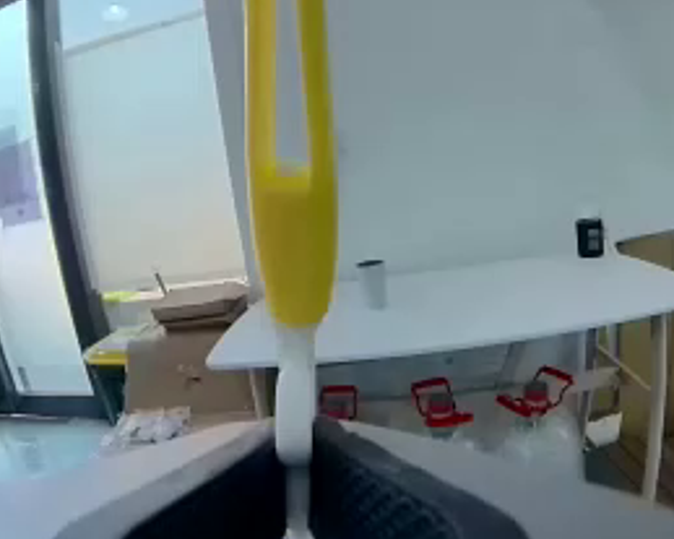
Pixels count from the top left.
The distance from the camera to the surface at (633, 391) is 96cm.
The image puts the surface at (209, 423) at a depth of 105cm.
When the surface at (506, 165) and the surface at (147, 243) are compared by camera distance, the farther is the surface at (147, 243).
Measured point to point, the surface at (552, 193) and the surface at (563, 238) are 16cm apart.
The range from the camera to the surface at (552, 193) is 128cm.
